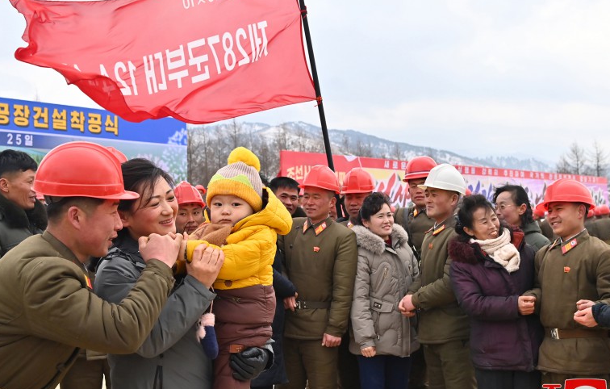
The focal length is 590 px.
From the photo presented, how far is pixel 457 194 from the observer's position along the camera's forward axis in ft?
15.5

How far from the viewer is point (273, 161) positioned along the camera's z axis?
47149 millimetres

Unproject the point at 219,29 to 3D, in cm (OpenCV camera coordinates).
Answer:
(-77, -148, 524)

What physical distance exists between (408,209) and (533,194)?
1662 centimetres

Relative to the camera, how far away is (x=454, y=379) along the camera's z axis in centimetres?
448

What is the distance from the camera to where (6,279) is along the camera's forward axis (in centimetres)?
190

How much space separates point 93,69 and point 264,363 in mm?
3323

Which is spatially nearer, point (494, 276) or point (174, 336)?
point (174, 336)

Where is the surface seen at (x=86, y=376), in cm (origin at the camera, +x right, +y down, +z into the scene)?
(-150, 125, 407)

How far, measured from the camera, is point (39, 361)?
1.99 meters

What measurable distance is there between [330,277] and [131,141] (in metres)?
8.80

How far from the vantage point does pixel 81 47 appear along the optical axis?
197 inches

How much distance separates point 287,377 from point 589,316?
2320 millimetres

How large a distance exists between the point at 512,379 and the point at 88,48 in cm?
428

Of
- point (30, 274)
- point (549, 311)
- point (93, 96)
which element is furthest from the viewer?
point (93, 96)

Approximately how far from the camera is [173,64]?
5.10 meters

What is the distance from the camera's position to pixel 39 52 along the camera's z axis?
4863 mm

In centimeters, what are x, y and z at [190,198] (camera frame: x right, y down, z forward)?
(-107, 4, 552)

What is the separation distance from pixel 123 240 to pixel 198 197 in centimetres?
316

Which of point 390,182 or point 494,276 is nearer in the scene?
point 494,276

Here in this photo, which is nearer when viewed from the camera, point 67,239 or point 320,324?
point 67,239

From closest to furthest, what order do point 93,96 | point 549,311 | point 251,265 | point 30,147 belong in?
point 251,265
point 549,311
point 93,96
point 30,147

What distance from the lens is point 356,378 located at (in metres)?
5.23
